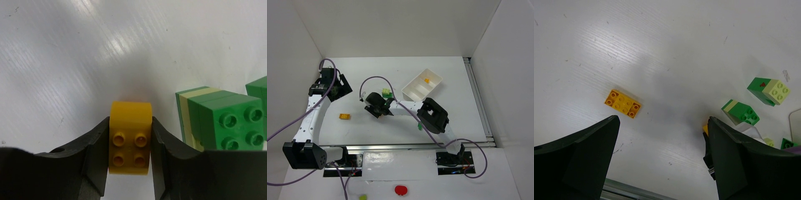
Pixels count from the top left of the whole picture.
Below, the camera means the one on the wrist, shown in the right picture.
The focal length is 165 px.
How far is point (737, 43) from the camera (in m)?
0.341
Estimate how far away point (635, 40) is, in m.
0.308
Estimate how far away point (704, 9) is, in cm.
31.6
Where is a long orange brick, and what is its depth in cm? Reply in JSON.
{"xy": [622, 104], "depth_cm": 30.9}
